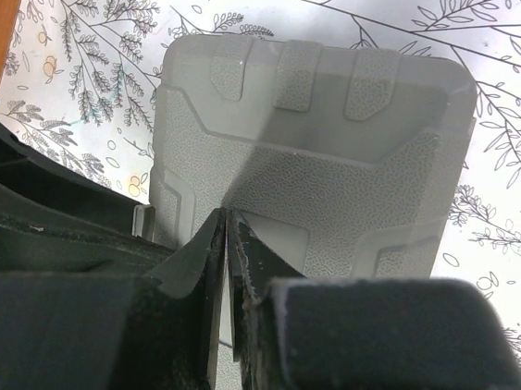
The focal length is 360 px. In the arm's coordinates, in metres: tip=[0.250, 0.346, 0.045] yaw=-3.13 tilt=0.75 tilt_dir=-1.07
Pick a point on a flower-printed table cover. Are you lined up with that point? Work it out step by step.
Flower-printed table cover: pixel (105, 8)
Going straight down, the gripper lands at: (265, 187)
Gap right in the picture ≈ -0.100 m
Gap up in the picture ≈ 0.098 m
Picture right, in the arm's axes = (cos(yaw), sin(yaw)) = (cos(-3.13), sin(-3.13)) = (-1.000, -0.012)
Picture up, in the arm's axes = (-sin(yaw), cos(yaw)) = (0.012, -1.000)
Move = gap right · picture right + gap up · picture up = -0.100 · (-1.000, -0.012) + 0.098 · (0.012, -1.000) = (0.101, -0.097) m
New position = tip + move = (0.250, 0.346) + (0.101, -0.097) = (0.351, 0.249) m
Length of the move = √(0.101² + (-0.097)²) = 0.140 m
Lined up (within 0.02 m)? 0.140 ≥ 0.02, so no
